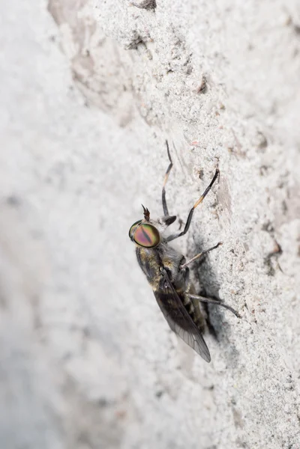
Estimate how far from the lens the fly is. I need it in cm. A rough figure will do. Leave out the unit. 7
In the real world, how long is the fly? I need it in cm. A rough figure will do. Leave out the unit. 2
